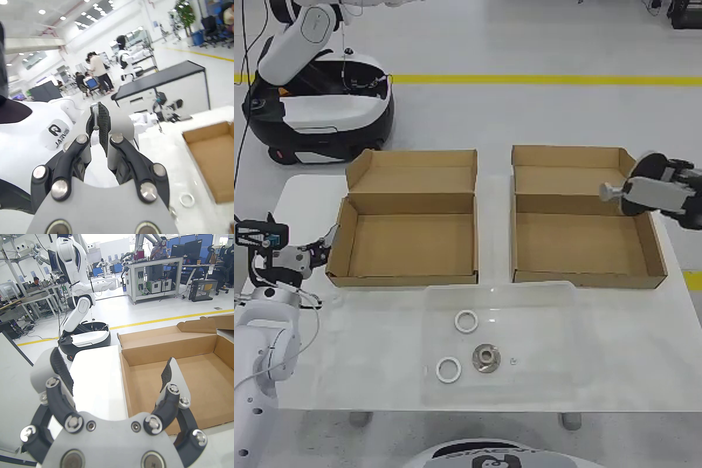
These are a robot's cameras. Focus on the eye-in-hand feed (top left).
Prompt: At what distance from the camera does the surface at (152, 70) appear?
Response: 265 cm

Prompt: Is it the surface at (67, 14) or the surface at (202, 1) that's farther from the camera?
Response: the surface at (67, 14)

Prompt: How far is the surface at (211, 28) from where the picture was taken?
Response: 308 cm

